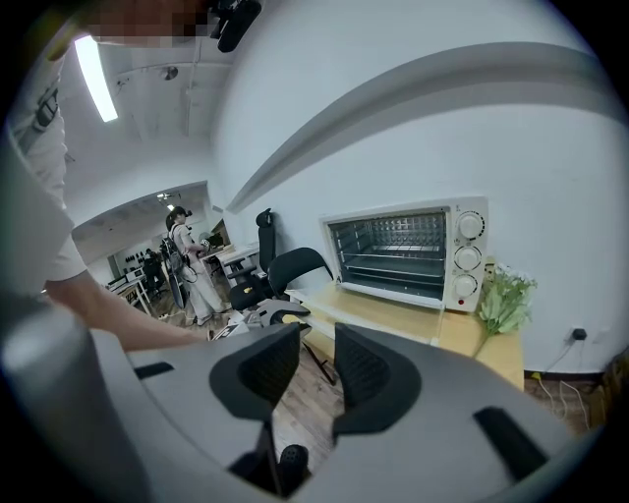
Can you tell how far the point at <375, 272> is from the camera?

Roughly 473 mm

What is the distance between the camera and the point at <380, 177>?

Roughly 654 mm

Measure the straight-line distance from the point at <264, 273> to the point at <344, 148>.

Roughly 1332 mm

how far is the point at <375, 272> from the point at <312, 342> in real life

Roughly 294 mm

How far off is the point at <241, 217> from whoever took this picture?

Roughly 2343 mm

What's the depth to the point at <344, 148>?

Roughly 720 mm

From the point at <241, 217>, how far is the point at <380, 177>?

Roughly 2345 mm

